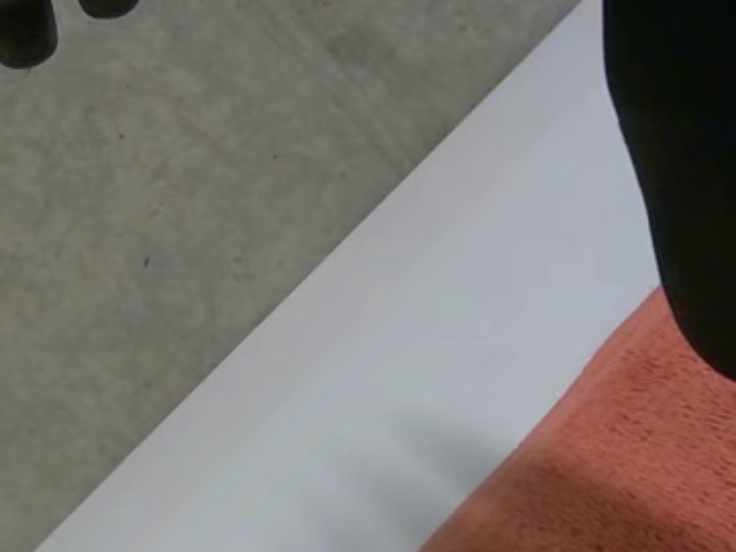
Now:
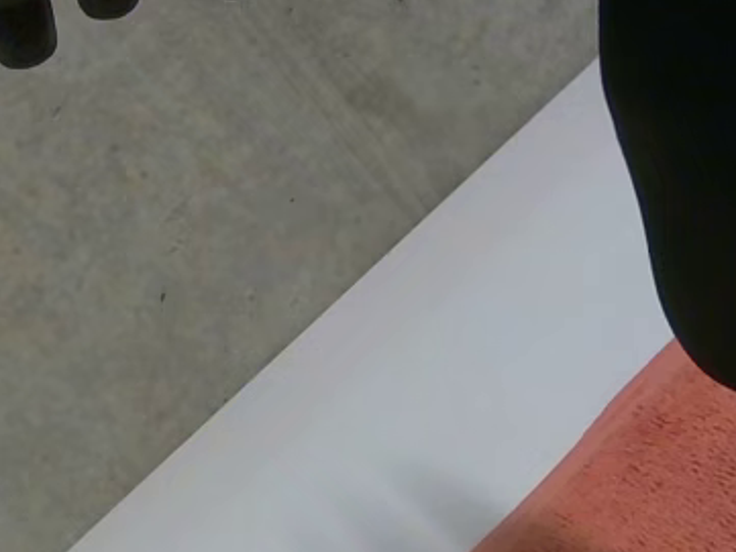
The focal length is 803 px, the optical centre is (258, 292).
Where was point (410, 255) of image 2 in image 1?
[399, 209]
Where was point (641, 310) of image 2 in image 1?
[640, 245]
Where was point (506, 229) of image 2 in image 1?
[497, 174]
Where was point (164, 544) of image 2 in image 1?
[154, 513]
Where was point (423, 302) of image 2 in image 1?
[413, 254]
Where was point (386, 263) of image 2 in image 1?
[374, 219]
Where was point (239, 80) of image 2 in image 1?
[215, 34]
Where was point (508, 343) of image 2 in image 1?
[502, 288]
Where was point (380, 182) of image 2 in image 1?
[365, 135]
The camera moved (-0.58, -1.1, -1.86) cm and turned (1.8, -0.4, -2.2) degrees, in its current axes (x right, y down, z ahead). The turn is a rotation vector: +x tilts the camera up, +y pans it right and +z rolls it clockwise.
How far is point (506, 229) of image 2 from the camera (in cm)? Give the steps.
Match in image 1: (497, 174)
Lens distortion: small
Without the rotation = (497, 174) rotated by (-1.8, 0.4, 2.2) degrees = (506, 209)
Disparity in y = 209 - 229 = -20 px
Pixels from centre = 209 - 292 = -83 px
Depth = (focal length · move down - pixels from centre · move ahead) / disparity = (803 · (-1.1) - (-83) · (-1.86)) / (-20) = (-883.3 - 154.38) / (-20) = -1037.68 / (-20) = 51.9 cm
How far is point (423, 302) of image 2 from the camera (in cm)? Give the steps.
Match in image 1: (413, 254)
Lens distortion: small
Without the rotation = (413, 254) rotated by (-1.8, 0.4, 2.2) degrees = (420, 285)
Disparity in y = 285 - 302 = -17 px
Pixels from centre = 285 - 292 = -7 px
Depth = (focal length · move down - pixels from centre · move ahead) / disparity = (803 · (-1.1) - (-7) · (-1.86)) / (-17) = (-883.3 - 13.02) / (-17) = -896.32 / (-17) = 52.7 cm
